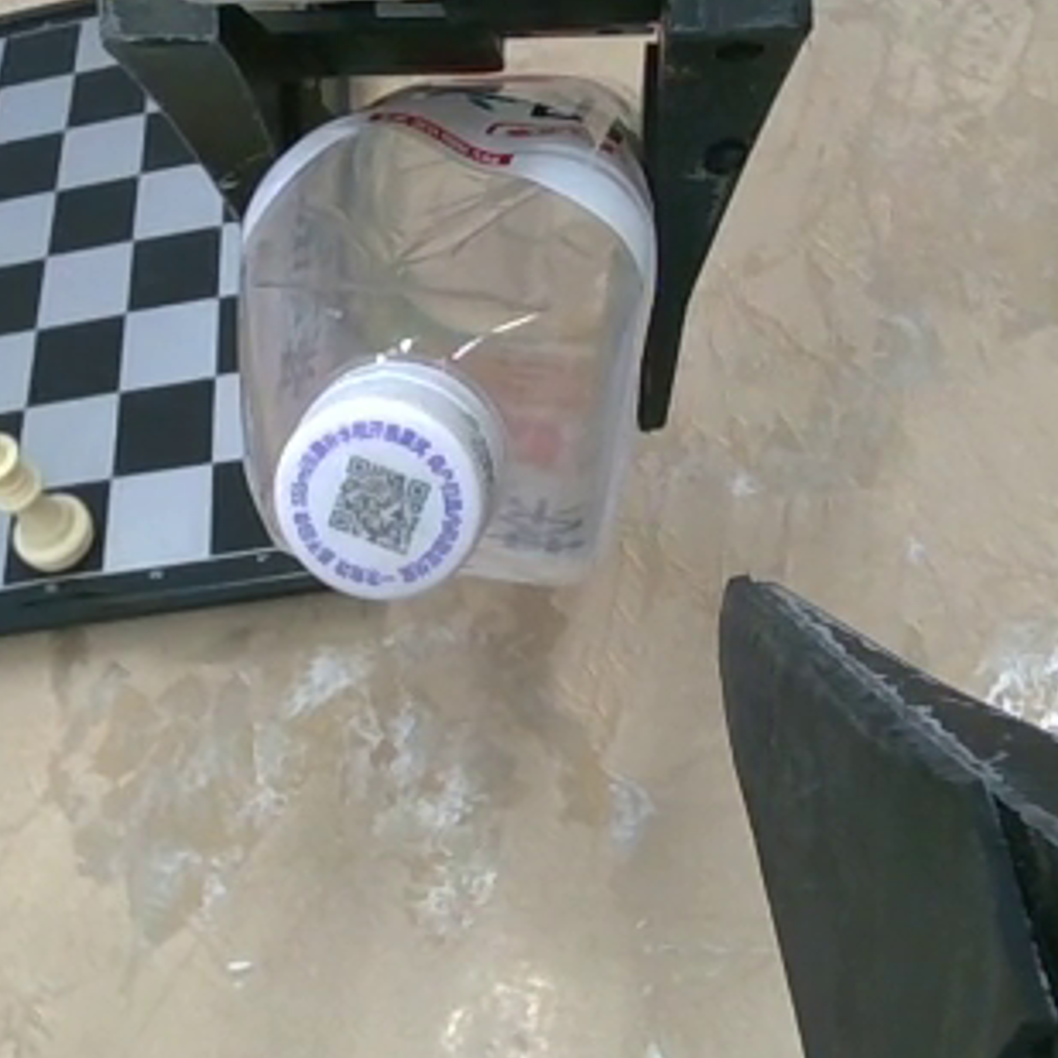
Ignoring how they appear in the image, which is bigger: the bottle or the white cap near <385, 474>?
the bottle

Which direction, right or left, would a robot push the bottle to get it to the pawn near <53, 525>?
left

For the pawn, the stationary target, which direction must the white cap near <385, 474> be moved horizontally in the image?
left

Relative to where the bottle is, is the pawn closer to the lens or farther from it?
farther

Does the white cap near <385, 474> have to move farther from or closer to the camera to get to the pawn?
farther

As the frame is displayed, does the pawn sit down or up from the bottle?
down

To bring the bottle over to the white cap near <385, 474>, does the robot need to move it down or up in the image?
down

